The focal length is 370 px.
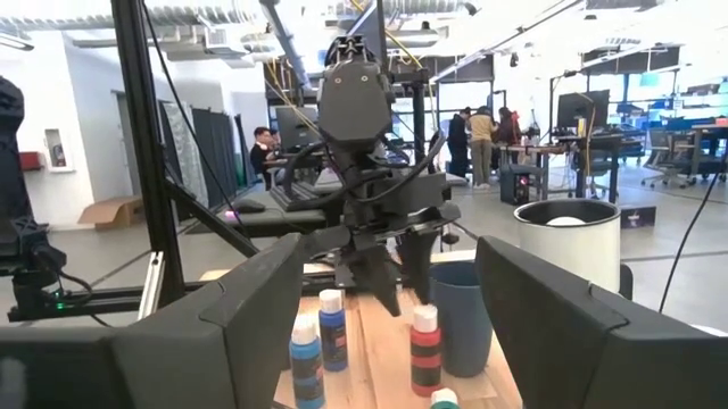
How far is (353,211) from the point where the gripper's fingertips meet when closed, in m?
0.265

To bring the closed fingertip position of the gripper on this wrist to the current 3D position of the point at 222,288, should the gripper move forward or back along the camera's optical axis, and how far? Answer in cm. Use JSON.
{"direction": "back", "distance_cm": 3.9}

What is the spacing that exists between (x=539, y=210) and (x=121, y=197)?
5881 millimetres

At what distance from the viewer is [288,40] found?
4.133 metres

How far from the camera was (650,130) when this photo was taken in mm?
4981

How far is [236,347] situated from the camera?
0.062 m

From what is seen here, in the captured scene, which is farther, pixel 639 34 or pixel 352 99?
pixel 639 34

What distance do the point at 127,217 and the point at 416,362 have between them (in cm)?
541.4

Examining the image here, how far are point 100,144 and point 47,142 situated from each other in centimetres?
54.1

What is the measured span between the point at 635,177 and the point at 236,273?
6404 mm

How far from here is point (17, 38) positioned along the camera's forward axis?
14.106ft

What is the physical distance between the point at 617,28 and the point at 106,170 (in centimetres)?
709.6

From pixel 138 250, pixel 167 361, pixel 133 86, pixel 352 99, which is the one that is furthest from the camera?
pixel 138 250

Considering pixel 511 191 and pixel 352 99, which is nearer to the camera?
pixel 352 99

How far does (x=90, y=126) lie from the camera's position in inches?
184.48

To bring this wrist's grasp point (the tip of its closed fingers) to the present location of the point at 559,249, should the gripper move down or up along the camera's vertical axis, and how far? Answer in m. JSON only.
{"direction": "down", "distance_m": 0.027}

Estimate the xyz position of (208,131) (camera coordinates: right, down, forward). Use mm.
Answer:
(-2018, -1002, 4877)

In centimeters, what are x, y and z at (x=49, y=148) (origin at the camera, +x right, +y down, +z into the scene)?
(-385.7, -72.4, 452.3)

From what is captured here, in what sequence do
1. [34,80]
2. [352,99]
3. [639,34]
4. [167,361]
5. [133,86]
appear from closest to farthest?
[167,361], [352,99], [133,86], [34,80], [639,34]

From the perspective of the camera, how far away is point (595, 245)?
1.246 ft

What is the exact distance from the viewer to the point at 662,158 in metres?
4.936

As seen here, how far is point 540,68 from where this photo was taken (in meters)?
5.096

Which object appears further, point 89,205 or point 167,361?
point 89,205

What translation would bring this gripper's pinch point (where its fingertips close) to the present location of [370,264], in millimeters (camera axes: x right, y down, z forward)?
(-2, 37, 247)

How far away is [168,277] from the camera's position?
2.145 feet

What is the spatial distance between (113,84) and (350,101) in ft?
19.918

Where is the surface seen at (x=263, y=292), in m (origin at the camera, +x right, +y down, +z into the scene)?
(-0.019, 0.017, 0.073)
